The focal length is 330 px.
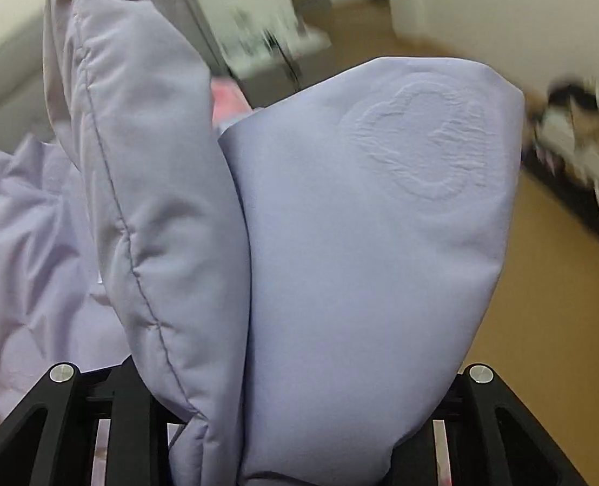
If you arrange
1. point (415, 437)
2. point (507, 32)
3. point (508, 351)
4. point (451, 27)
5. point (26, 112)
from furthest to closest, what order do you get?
point (451, 27)
point (507, 32)
point (26, 112)
point (508, 351)
point (415, 437)

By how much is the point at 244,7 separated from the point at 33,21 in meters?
1.05

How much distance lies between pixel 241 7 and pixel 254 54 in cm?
26.1

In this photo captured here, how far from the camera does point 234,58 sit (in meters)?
1.34

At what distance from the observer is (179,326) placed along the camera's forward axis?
0.200 ft

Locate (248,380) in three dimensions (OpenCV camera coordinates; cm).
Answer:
(-1.0, 3.0, 6.8)

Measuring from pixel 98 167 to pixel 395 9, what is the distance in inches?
99.80

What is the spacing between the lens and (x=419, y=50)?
1.99m

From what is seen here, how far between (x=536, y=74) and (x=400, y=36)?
1.16 meters

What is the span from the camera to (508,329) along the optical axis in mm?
895

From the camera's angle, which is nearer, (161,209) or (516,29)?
(161,209)

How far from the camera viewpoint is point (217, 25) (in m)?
1.24

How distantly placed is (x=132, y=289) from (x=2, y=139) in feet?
5.95

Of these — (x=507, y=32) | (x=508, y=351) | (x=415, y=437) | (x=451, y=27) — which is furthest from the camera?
(x=451, y=27)

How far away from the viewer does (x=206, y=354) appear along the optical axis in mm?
62

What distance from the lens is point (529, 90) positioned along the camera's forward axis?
1.38m

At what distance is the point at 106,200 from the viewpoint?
6.2cm

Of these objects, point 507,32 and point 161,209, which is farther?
point 507,32

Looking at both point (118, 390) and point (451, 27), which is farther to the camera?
point (451, 27)

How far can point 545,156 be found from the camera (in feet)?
3.55

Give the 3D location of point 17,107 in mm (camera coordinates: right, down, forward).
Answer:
(-1327, -611, 1055)

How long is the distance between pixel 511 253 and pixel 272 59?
4.407 feet

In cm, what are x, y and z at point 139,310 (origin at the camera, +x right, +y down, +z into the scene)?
(-3.2, 1.4, 6.1)
